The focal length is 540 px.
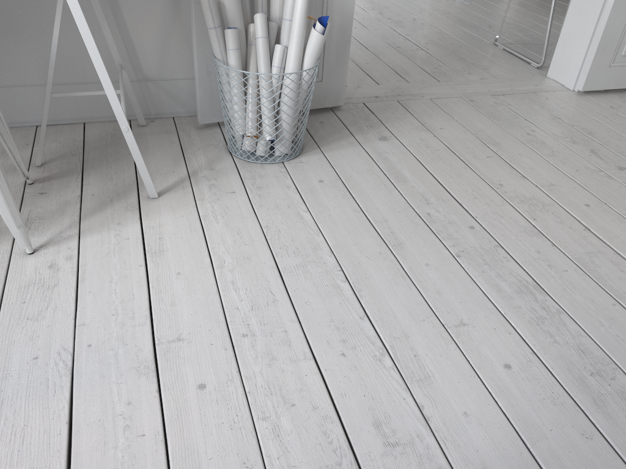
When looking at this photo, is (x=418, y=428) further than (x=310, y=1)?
No

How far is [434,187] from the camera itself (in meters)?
1.93

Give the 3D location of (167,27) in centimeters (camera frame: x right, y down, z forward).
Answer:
(-56, -79, 207)

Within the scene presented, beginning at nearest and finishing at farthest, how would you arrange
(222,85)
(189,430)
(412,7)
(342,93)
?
(189,430), (222,85), (342,93), (412,7)

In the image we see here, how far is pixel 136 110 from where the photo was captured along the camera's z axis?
2.14 meters

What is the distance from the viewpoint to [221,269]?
4.86ft

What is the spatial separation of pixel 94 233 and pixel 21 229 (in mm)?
195

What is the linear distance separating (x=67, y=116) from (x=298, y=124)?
3.10 ft

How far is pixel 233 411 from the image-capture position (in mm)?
1117

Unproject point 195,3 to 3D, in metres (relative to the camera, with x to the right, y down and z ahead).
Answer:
(-0.41, -0.81, 1.91)

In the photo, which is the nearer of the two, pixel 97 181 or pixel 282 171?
pixel 97 181

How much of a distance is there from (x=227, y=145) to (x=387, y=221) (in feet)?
2.39

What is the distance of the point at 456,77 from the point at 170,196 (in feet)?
6.02

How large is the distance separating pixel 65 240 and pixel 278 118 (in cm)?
84

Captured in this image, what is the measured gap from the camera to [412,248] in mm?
1622

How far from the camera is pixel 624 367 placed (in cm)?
129

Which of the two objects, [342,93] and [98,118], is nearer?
[98,118]

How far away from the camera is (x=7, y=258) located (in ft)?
4.80

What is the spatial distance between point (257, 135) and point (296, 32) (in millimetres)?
375

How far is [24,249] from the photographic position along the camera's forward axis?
4.92ft

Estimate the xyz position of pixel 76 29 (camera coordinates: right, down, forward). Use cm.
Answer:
(-87, -74, 198)

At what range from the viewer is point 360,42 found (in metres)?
3.34

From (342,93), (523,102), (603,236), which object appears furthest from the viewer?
(523,102)
